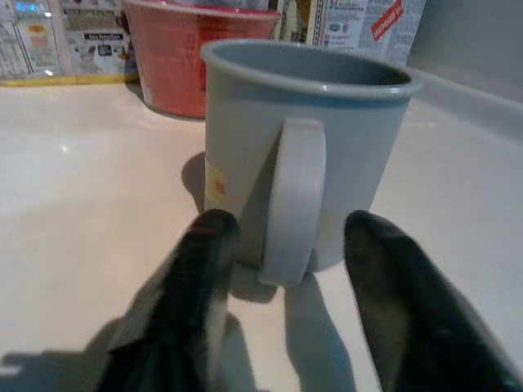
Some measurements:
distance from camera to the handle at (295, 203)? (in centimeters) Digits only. 8.9
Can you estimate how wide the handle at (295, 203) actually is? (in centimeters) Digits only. 1.4
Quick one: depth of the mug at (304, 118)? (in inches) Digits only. 4.2
